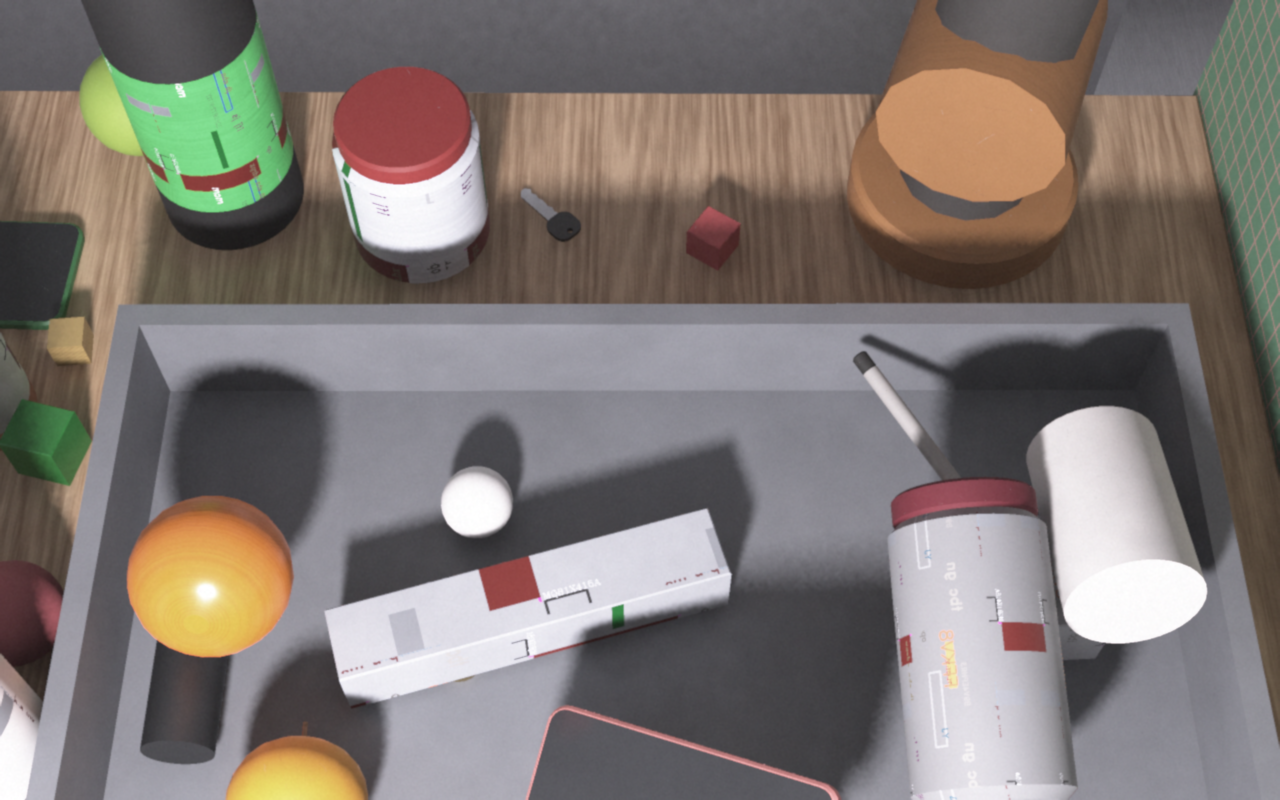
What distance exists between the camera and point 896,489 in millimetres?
951

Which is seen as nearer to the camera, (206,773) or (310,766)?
(310,766)

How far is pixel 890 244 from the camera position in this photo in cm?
101.4

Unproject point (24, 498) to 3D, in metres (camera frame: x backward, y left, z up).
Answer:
(-0.951, 0.353, -0.056)

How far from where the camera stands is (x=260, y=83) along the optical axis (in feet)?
3.113

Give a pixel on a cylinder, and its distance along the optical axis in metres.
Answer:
(183, 707), 0.846 metres

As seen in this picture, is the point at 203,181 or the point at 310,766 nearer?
the point at 310,766

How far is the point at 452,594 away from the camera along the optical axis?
0.869 meters

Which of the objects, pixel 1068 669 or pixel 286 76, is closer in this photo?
pixel 1068 669

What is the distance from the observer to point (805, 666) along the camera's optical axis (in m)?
0.897

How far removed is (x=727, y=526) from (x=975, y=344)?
6.88 inches

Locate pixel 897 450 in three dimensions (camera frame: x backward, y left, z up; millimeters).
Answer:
(-964, -150, -29)

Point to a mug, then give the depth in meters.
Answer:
(1114, 526), 0.799 meters

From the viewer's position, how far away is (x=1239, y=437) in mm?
973

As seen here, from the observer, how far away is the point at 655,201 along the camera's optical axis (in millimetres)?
1059

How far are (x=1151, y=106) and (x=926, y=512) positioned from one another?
429mm

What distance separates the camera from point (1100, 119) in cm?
109.4

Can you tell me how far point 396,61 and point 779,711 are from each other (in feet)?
2.330

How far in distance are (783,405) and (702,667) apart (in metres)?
0.172
